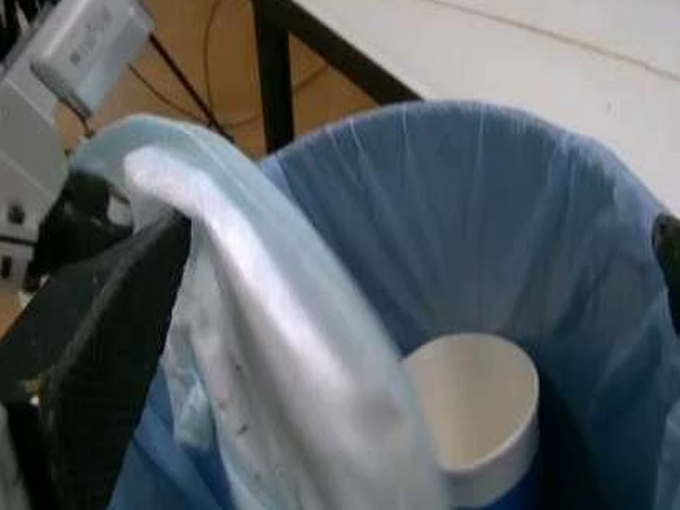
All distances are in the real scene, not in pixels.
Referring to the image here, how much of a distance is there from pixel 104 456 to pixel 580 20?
41.7 centimetres

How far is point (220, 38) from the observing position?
221.0 centimetres

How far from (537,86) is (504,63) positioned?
1.36 inches

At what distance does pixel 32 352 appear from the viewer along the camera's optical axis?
0.079 metres

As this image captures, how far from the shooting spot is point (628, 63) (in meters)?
0.356

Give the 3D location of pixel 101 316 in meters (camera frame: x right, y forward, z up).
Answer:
(-0.037, 0.085, -0.007)

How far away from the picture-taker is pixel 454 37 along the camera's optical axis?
1.360ft

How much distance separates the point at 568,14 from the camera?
0.406 meters

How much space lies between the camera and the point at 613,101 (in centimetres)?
33.5

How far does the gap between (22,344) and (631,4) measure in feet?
1.473

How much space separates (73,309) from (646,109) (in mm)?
345

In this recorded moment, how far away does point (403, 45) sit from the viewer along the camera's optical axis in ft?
1.380

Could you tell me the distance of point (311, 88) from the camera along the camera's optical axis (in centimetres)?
173.1

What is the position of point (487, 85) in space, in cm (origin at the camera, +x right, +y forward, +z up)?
(10.5, 36.9, 9.1)
